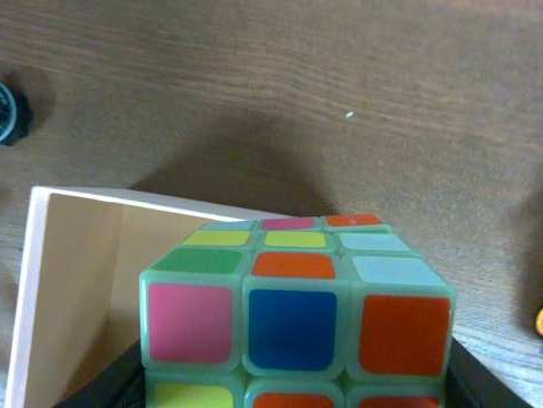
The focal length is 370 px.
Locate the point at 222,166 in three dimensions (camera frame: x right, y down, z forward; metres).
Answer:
(-0.040, -0.031, 0.301)

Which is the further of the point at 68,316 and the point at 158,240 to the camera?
the point at 158,240

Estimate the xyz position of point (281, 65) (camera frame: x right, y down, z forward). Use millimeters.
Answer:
(8, -112, 295)

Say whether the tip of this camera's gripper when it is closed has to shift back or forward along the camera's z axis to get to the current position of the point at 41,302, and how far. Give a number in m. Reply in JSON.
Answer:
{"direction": "forward", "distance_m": 0.129}

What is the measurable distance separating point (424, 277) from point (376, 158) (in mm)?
233

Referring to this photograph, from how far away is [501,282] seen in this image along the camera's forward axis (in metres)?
0.282

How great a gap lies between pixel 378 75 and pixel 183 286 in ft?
0.883

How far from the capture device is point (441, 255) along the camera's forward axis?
286 millimetres

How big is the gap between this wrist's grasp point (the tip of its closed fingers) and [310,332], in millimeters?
32

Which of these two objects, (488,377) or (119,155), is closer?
(488,377)

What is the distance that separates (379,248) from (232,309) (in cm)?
3.8

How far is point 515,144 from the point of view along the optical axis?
27.9cm

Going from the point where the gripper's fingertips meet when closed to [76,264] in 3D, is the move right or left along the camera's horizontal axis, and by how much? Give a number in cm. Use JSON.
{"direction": "left", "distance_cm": 13.6}

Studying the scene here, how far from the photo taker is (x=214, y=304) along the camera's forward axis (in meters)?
0.066

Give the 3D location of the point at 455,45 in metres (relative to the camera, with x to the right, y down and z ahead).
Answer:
(0.144, -0.124, 0.281)

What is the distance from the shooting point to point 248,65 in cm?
29.7

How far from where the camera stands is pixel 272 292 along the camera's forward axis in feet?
0.214

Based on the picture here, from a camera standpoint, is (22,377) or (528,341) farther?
(528,341)

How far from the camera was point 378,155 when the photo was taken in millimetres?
289

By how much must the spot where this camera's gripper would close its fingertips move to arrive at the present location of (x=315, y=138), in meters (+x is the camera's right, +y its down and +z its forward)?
(0.033, -0.087, 0.199)

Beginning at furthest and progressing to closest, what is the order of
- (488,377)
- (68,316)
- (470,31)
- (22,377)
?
1. (470,31)
2. (68,316)
3. (22,377)
4. (488,377)

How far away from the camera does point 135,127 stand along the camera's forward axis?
307 millimetres

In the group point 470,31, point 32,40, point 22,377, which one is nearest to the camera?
point 22,377

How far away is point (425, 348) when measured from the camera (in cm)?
6.4

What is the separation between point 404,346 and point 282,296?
0.077ft

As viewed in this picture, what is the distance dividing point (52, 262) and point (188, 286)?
0.201 metres
